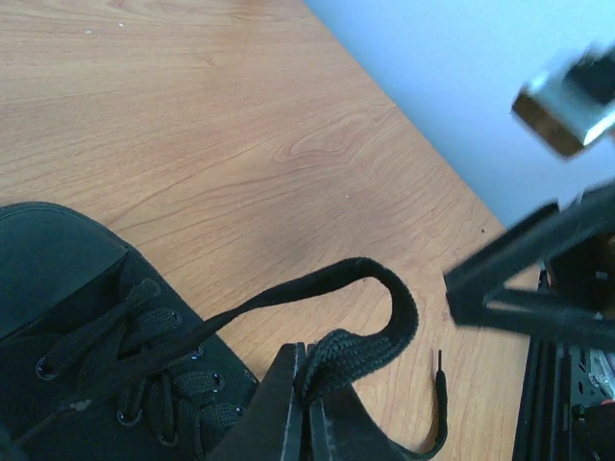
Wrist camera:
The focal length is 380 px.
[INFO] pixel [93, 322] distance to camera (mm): 143
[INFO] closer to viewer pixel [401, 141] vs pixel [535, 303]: pixel [535, 303]
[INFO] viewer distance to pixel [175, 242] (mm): 235
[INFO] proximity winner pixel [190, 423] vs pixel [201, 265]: pixel [190, 423]
